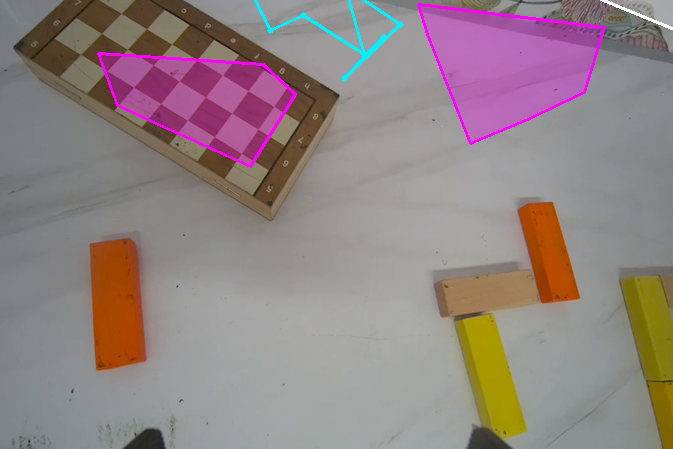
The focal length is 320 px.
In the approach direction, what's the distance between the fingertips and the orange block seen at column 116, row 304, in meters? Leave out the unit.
0.134
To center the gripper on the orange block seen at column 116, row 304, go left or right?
left
